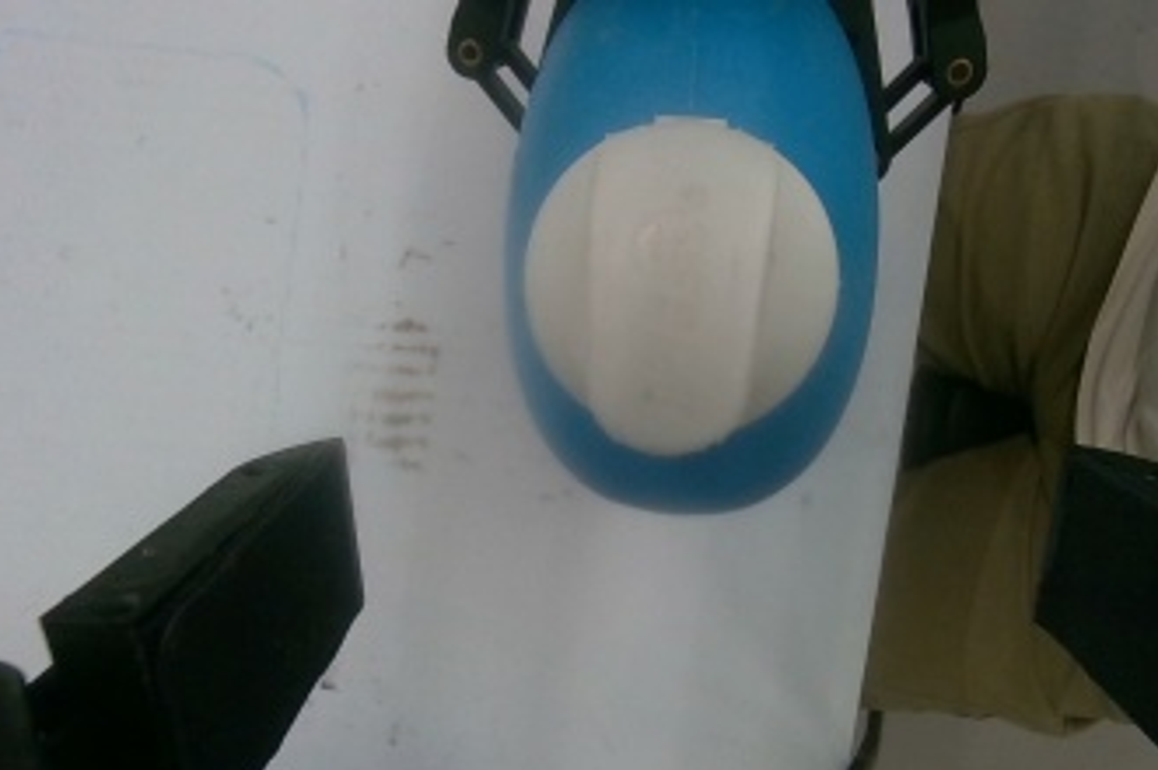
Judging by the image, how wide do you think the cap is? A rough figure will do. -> 3 centimetres
